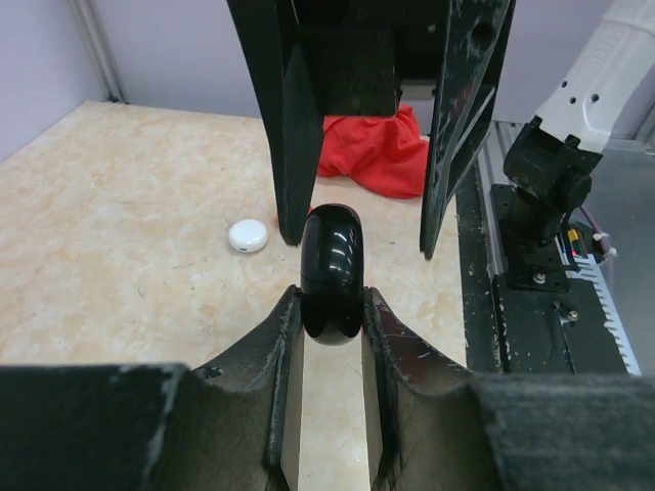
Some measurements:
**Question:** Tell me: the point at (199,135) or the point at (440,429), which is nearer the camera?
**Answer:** point at (440,429)

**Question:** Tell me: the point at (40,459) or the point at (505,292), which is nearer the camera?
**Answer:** point at (40,459)

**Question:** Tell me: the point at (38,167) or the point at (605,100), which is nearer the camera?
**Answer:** point at (605,100)

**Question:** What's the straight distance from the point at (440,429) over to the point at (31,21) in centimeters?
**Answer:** 86.4

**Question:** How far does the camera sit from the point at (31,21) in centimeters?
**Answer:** 63.9

